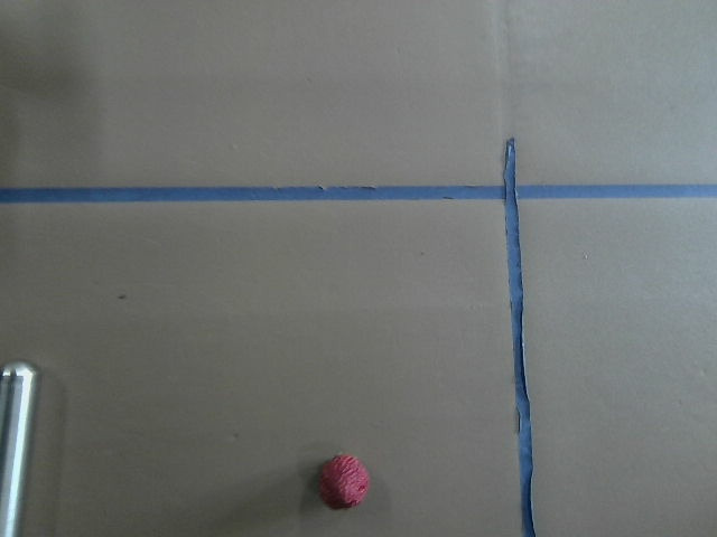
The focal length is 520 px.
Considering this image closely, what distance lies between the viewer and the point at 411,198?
36.2 cm

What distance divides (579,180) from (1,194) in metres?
0.39

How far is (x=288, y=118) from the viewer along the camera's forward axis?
1.168ft

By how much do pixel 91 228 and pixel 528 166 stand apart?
0.30 meters

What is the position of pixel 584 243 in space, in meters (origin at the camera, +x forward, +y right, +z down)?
(0.377, 0.163, -0.021)

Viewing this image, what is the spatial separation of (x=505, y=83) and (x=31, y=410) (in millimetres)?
379

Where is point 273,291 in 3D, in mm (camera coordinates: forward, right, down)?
(345, -56, 13)

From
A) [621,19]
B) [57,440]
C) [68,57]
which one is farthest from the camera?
[621,19]

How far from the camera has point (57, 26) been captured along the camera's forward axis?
341mm

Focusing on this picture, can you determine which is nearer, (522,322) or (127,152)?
(127,152)

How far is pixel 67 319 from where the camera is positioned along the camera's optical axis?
0.33 metres

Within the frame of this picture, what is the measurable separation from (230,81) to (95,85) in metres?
0.09

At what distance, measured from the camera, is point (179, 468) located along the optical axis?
0.33 metres

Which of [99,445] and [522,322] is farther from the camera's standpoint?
[522,322]

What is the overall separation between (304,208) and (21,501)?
0.799 ft

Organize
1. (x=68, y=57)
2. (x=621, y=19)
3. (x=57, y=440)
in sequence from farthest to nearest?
(x=621, y=19), (x=68, y=57), (x=57, y=440)

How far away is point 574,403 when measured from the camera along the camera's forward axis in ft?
1.20

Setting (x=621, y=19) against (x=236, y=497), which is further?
(x=621, y=19)

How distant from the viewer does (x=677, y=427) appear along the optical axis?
0.37 meters

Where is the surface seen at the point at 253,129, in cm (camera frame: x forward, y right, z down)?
(35.2, -7.1, -9.6)

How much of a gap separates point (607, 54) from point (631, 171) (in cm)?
9.2

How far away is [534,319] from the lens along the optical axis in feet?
1.20

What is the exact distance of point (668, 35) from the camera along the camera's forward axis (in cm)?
40.2
